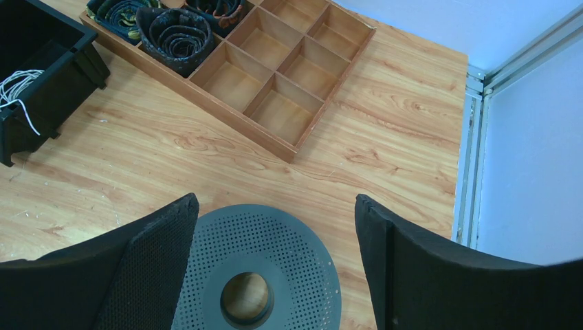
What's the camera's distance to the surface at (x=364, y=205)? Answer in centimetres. 13.6
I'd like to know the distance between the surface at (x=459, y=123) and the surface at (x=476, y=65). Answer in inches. 6.1
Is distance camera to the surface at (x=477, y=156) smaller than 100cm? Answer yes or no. yes
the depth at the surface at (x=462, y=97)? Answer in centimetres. 52.0
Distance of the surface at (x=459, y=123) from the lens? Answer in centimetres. 50.1
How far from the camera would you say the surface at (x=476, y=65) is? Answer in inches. 22.4
